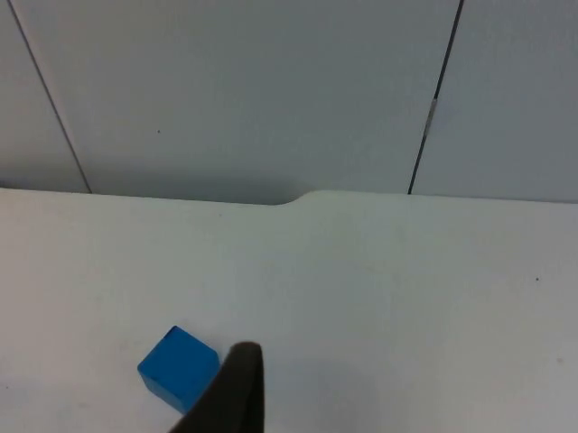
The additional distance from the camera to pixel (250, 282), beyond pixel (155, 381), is 0.128 m.
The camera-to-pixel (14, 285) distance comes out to 0.593 m.
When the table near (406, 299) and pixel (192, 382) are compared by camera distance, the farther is the table near (406, 299).
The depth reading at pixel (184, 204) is 0.668 m.
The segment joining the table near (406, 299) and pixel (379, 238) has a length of 0.084 m.
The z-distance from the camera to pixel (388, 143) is 0.604 m.
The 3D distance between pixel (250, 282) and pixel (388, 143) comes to 0.214 m.
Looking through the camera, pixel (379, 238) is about 0.632 m away.
